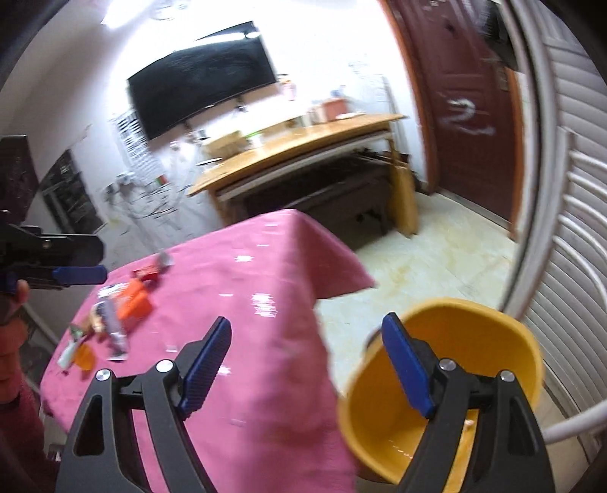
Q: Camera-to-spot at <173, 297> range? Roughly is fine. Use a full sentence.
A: The spot at <173, 297> lies at roughly 26 cm from the camera.
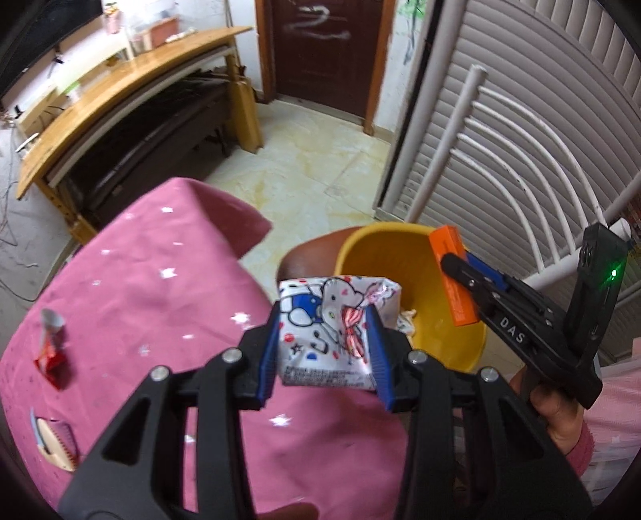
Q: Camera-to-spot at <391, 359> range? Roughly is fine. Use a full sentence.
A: The spot at <391, 359> lies at roughly 8 cm from the camera.
